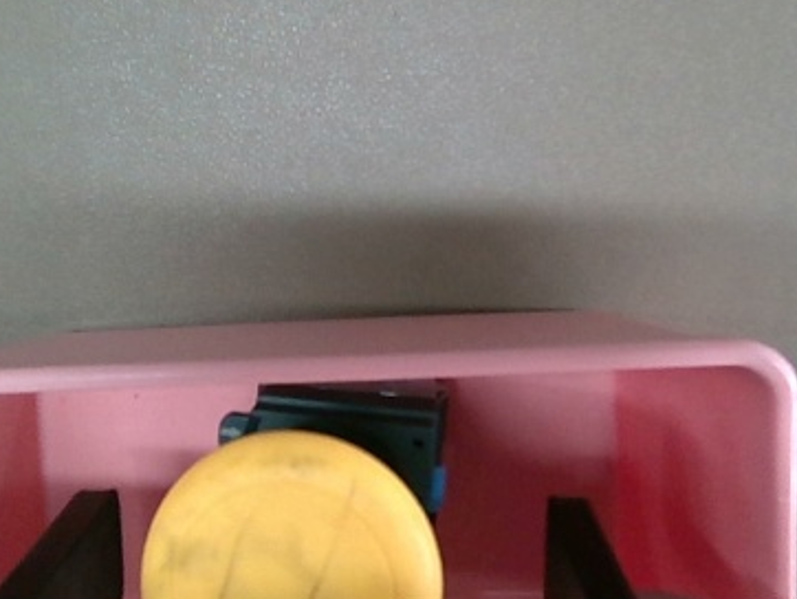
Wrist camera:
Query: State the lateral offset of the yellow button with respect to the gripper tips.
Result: Left 3 mm.
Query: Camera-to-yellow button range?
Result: About 108 mm.
